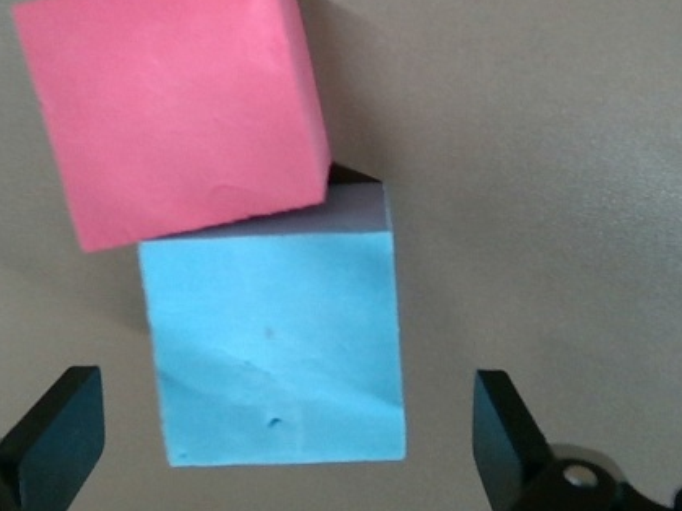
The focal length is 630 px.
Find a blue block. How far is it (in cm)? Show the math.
Position in the image: (274, 310)
Endpoints: (152, 336), (395, 320)
Apparent size = sqrt((395 - 152)^2 + (336 - 320)^2) = 244 px
Physical size ≈ 5.9 cm
Depth = focal length * physical size / apparent size = 630 * 5.9 / 244 = 15.2 cm
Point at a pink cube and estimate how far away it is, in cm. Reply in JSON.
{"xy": [171, 70], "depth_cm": 14.1}
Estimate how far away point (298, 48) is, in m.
0.160
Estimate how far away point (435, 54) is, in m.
0.197
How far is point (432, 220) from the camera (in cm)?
20.6
